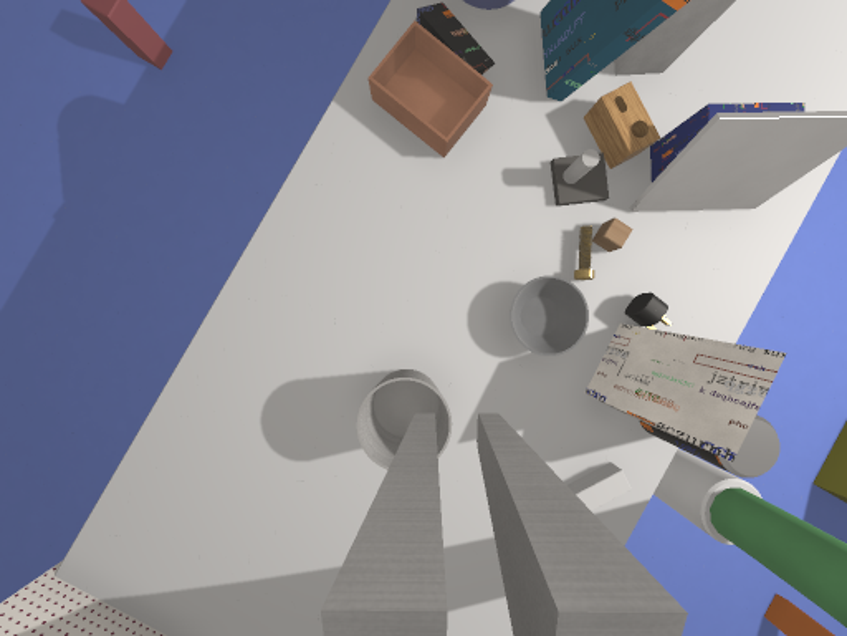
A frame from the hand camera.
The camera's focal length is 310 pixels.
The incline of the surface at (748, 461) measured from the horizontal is 0°.
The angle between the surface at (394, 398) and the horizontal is 0°.
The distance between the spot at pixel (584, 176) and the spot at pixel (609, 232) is 9 centimeters.
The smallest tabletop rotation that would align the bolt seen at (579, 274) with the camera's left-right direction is 87°.
